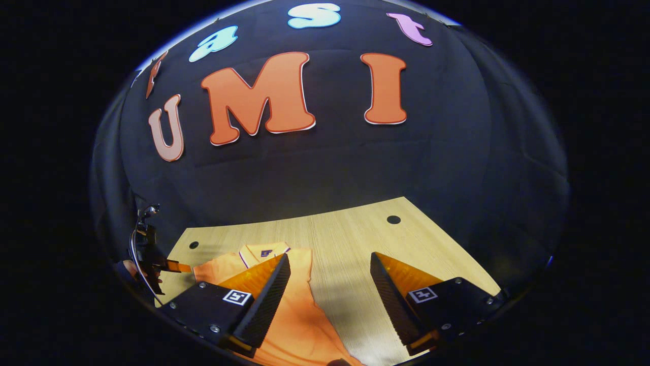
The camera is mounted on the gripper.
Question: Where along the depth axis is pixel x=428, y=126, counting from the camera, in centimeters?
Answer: Approximately 46.6cm

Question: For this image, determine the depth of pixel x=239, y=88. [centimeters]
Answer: Approximately 33.1cm

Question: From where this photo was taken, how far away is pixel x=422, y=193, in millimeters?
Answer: Approximately 647mm

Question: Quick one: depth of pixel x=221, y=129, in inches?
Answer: Approximately 15.4in

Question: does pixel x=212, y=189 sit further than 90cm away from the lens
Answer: No

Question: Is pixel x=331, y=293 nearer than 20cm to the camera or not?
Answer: No

